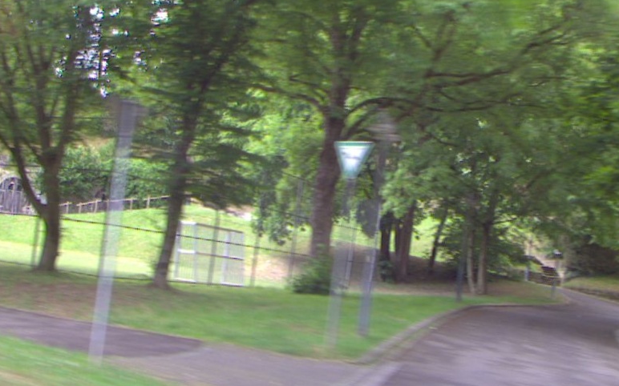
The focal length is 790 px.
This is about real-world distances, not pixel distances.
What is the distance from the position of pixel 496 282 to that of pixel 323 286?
71.3 feet

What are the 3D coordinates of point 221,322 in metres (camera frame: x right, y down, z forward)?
(-1.52, 2.14, 13.33)

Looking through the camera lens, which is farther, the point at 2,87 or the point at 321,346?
the point at 2,87

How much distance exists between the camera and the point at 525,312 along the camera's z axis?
2859 cm

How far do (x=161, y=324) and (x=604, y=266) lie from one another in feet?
137

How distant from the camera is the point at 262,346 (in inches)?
449

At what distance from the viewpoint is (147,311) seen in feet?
47.6

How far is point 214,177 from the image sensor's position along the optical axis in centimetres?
1904

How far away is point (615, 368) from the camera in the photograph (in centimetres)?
1502

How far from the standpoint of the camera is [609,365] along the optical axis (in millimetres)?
15500

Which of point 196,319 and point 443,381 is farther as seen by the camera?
point 196,319

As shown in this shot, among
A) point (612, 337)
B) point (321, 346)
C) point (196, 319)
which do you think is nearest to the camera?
point (321, 346)

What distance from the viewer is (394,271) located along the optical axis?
4291 cm

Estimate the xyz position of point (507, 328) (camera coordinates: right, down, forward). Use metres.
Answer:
(5.09, 3.41, 20.61)

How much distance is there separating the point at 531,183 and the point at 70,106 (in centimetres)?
2293

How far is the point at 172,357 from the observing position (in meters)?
9.90

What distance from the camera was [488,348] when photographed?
596 inches

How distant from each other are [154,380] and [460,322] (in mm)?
13513

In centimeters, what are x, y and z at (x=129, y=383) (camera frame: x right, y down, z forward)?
(-178, 181, 757)

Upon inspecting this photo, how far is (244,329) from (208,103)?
6.36 metres

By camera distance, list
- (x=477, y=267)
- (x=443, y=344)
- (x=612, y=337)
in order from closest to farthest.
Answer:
1. (x=443, y=344)
2. (x=612, y=337)
3. (x=477, y=267)

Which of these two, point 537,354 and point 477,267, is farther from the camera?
point 477,267

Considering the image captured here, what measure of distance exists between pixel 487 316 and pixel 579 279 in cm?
2770
